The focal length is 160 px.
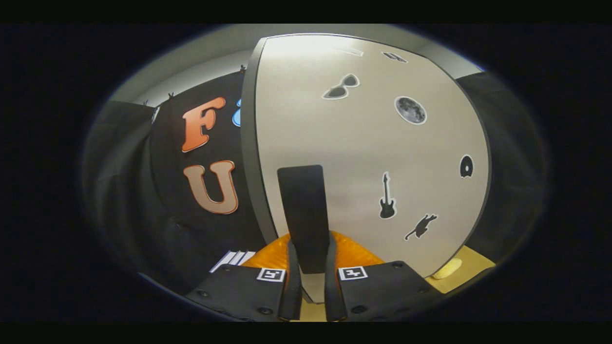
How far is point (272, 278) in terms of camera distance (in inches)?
2.69

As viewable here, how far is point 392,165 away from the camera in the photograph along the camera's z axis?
0.18 meters

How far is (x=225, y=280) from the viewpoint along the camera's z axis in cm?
6.0

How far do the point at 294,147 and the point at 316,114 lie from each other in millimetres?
54

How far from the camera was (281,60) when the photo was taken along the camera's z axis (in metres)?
0.18

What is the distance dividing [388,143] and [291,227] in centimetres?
15.7

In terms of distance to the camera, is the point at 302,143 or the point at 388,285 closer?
the point at 388,285

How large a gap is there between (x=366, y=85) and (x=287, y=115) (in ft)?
0.38

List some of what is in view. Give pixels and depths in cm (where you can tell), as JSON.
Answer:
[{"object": "leaping cat", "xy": [421, 226], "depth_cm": 18.4}, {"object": "tall black handle", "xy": [304, 217], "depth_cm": 12.2}, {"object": "pale grey cabinet door", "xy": [366, 158], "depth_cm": 17.8}, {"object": "moon", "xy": [410, 109], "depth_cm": 17.2}, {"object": "black cloth wall", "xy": [162, 207]}, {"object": "guitar", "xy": [387, 197], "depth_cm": 18.1}]

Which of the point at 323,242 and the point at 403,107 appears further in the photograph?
the point at 403,107

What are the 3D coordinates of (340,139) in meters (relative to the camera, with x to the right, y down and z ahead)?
(0.040, -0.044, 0.178)

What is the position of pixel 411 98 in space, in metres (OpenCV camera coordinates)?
(0.151, -0.125, 0.170)

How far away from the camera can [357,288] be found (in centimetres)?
5.7

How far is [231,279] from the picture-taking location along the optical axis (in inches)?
2.47

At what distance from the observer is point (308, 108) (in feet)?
0.58

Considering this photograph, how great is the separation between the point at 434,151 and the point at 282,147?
213 millimetres

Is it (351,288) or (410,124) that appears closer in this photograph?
(351,288)

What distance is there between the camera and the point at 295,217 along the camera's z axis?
122 millimetres
